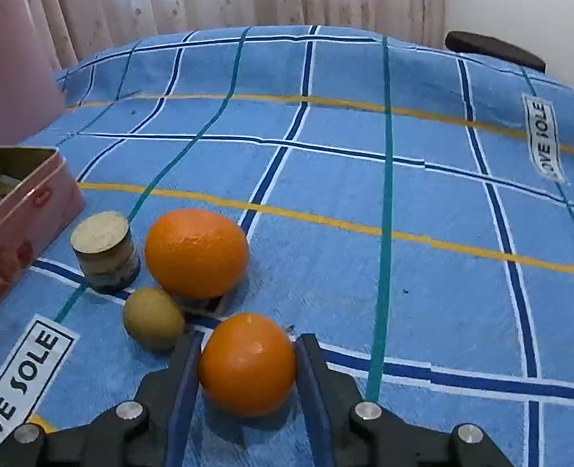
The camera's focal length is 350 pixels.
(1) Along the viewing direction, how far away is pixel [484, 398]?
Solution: 11.4 cm
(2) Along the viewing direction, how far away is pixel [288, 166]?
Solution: 23.6 cm
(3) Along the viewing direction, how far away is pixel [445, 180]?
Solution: 22.0 cm
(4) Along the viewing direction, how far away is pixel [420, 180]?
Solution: 22.0 cm
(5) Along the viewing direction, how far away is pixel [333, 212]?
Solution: 19.9 cm
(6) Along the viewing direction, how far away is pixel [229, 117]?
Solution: 30.0 cm
